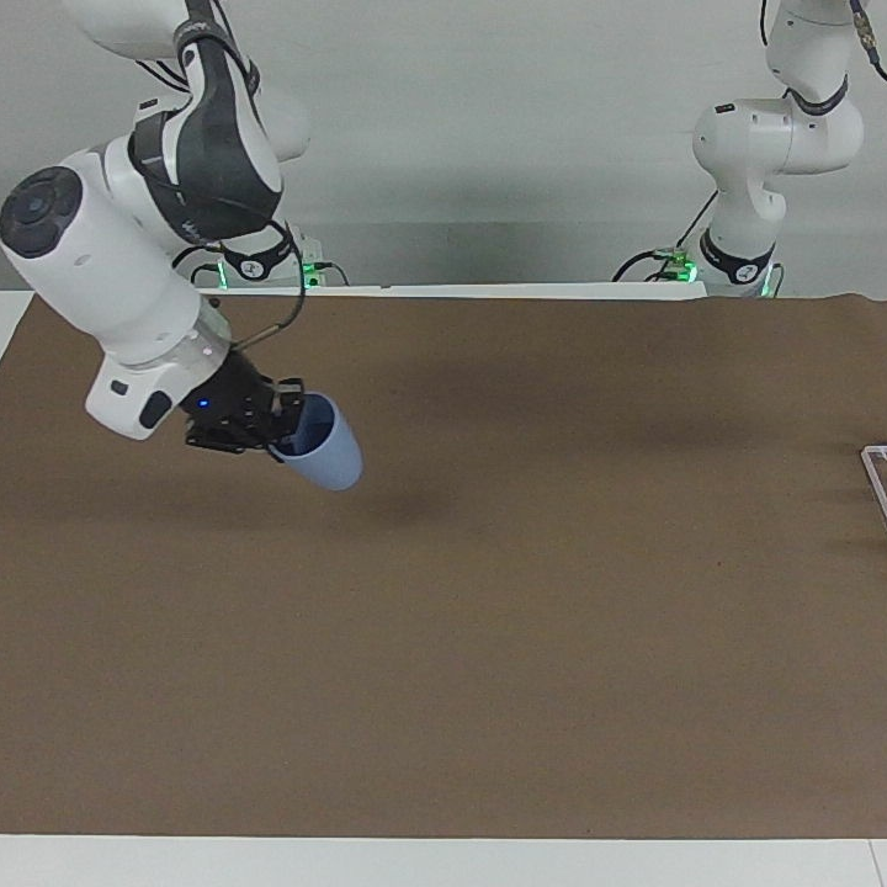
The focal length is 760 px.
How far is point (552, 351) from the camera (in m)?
1.18
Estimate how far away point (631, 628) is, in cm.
91.9
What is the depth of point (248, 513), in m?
1.00
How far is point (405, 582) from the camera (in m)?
0.95
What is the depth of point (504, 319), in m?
1.22
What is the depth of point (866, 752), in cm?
83.7
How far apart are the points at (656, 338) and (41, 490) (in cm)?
91.5
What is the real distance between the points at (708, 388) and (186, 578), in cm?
77.5
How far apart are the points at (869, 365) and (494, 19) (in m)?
0.97
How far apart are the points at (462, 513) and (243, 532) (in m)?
0.29
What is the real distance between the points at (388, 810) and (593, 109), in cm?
144.5
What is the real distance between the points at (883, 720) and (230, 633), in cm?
76.1
